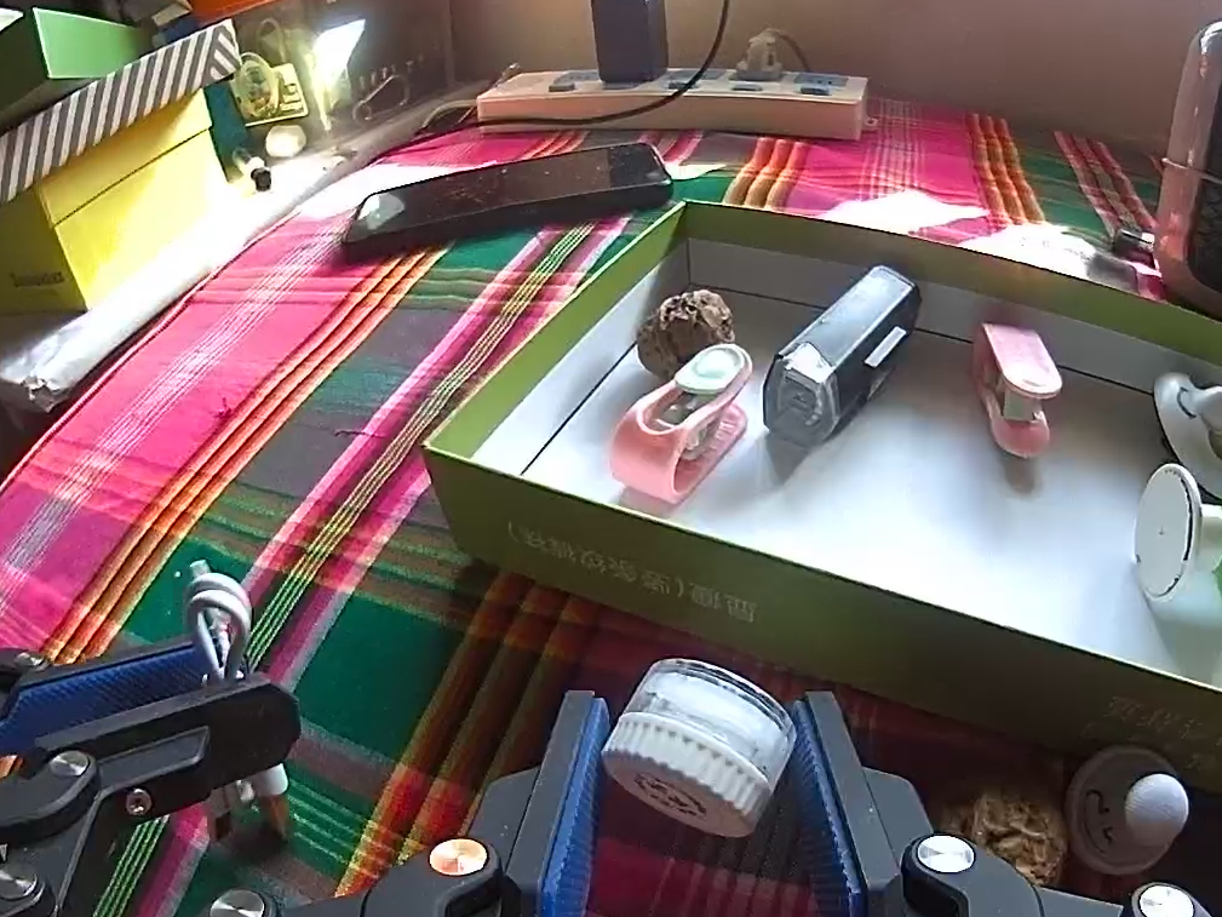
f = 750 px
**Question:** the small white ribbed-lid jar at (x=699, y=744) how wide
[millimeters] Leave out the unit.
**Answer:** 25

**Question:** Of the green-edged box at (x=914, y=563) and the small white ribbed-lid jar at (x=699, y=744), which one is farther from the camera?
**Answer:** green-edged box

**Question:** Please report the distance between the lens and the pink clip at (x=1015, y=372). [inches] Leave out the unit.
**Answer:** 7.3

